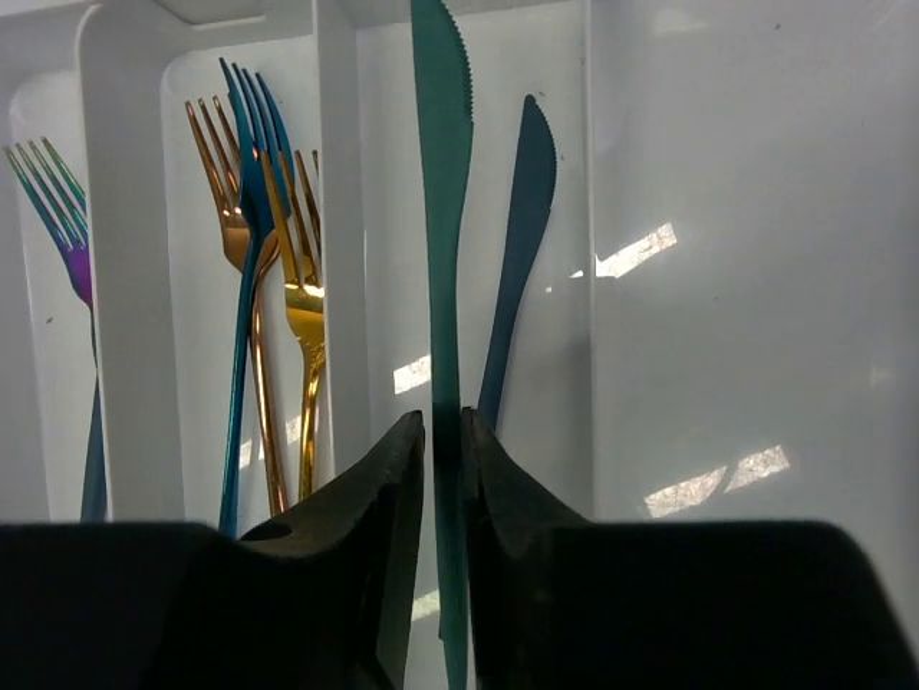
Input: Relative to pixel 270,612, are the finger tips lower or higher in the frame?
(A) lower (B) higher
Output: B
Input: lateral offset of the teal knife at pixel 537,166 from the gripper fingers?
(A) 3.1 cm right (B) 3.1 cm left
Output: A
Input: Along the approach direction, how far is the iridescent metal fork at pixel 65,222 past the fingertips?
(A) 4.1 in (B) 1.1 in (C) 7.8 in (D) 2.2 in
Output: A
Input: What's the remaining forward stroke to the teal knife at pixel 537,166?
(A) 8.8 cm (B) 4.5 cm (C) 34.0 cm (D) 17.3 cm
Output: A
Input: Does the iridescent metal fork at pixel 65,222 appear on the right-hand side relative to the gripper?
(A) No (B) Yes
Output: A
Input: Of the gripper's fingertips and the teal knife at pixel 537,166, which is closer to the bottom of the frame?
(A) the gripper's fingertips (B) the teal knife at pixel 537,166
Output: A
